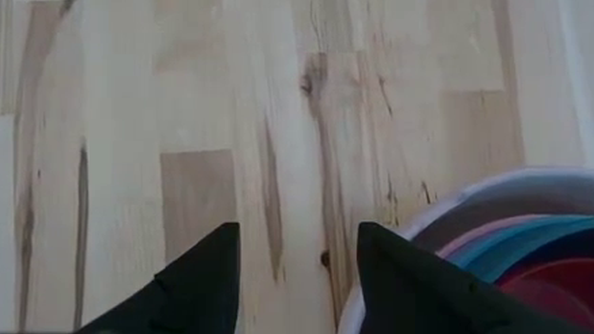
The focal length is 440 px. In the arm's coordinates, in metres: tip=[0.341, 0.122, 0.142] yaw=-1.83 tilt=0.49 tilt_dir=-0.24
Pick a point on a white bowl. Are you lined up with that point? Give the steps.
White bowl: pixel (541, 190)
Spot straight below the gripper: (283, 234)
Error right in the picture ≈ 0.107 m
Error up in the picture ≈ 0.020 m
Picture right, in the arm's axes = (cos(yaw), sin(yaw)) = (cos(-1.83), sin(-1.83)) = (-0.256, -0.967)
Picture up, in the arm's axes = (-sin(yaw), cos(yaw)) = (0.967, -0.256)
Move = error right × picture right + error up × picture up = 0.107 × (-0.256, -0.967) + 0.020 × (0.967, -0.256) = (-0.008, -0.109) m
Target = tip + move = (0.341, 0.122) + (-0.008, -0.109) = (0.333, 0.013) m
Length of the move = √((-0.008)² + (-0.109)²) = 0.109 m
Lined up (within 0.02 m)? 0.109 ≥ 0.02, so no
